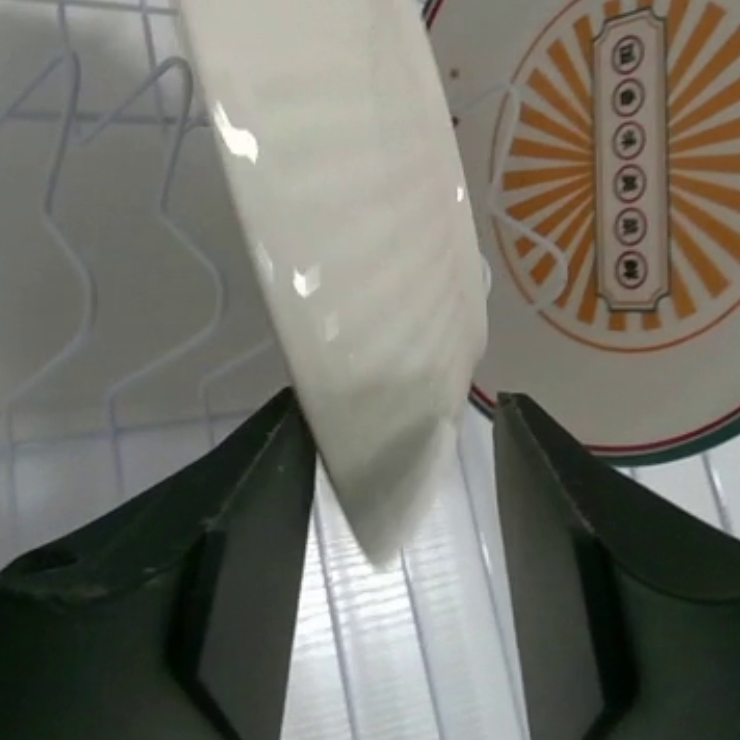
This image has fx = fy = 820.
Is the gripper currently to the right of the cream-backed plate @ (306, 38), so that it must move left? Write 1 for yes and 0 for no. 1
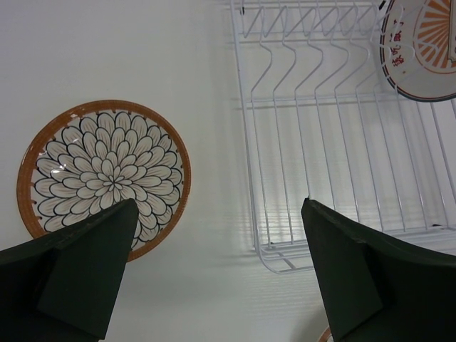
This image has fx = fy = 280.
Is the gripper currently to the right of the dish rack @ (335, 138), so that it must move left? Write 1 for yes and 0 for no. 0
